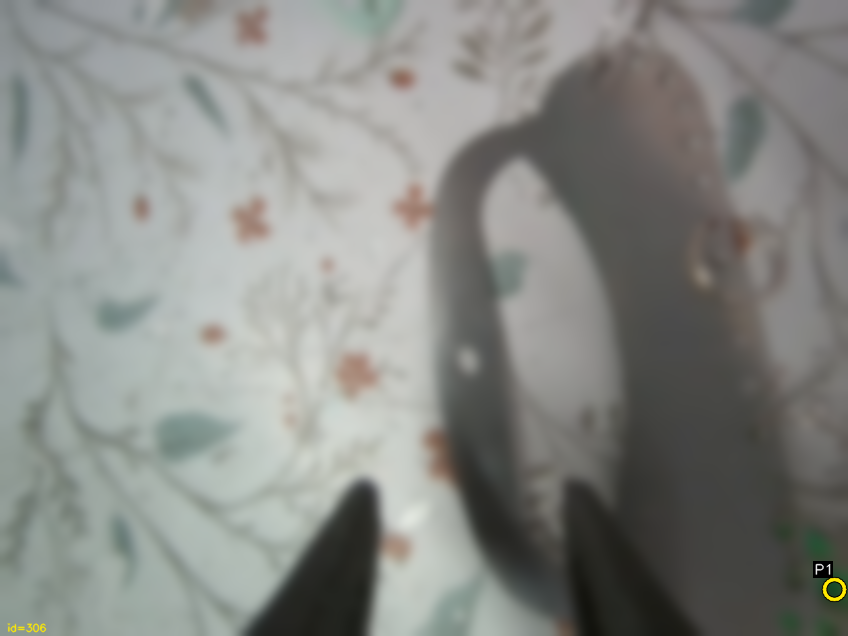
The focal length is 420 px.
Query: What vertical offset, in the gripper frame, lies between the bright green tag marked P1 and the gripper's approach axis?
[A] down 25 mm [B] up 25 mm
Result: [A] down 25 mm
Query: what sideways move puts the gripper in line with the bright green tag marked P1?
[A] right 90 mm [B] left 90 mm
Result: [A] right 90 mm
